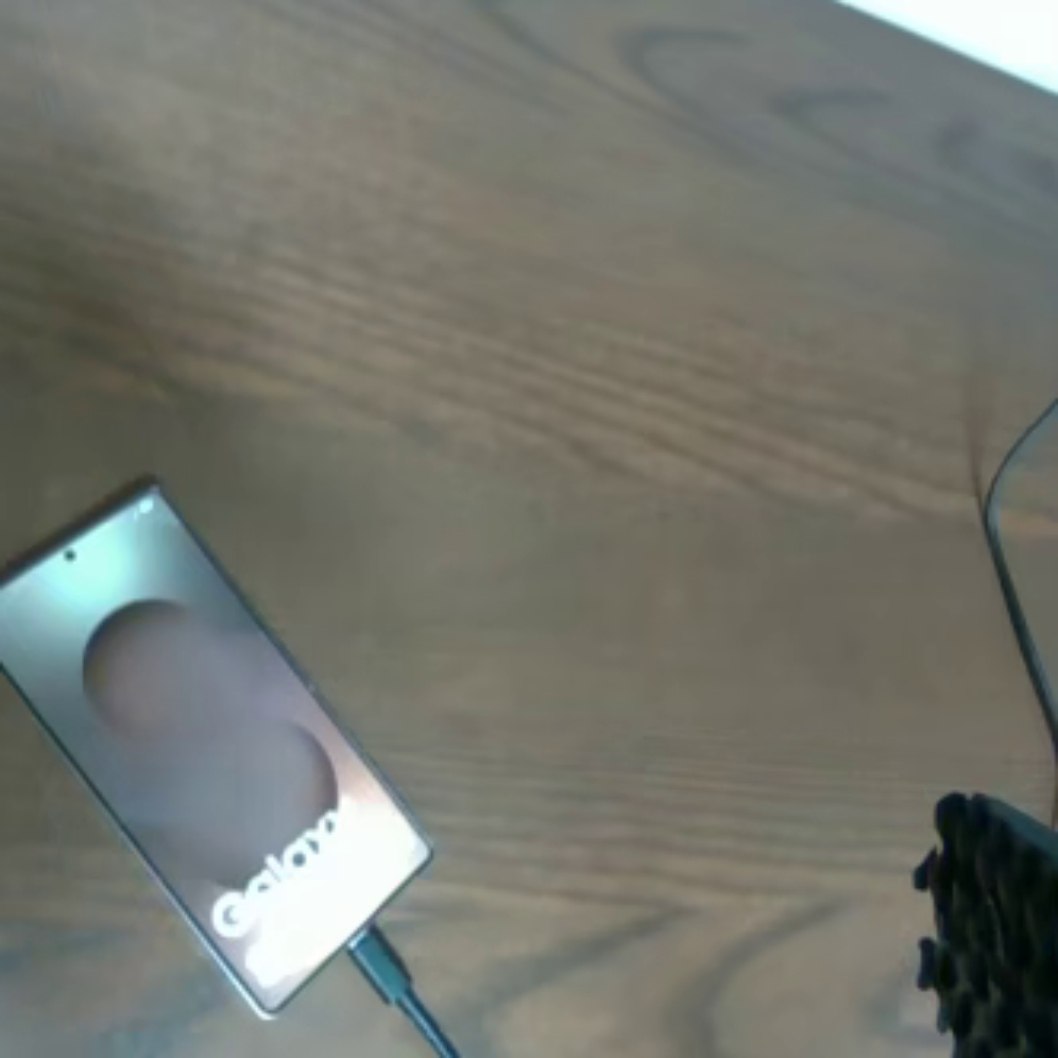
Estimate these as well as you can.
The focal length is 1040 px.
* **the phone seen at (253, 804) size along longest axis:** 16.6 centimeters
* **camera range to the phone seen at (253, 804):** 34.9 centimeters
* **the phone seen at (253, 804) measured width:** 7.7 centimeters
